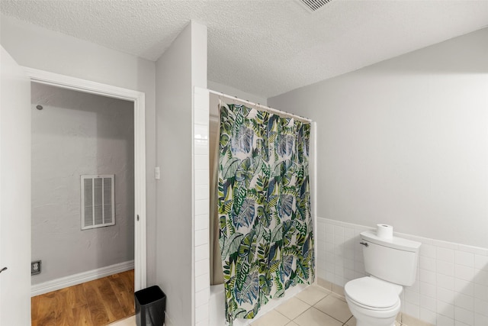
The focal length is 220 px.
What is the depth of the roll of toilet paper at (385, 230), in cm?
195.2
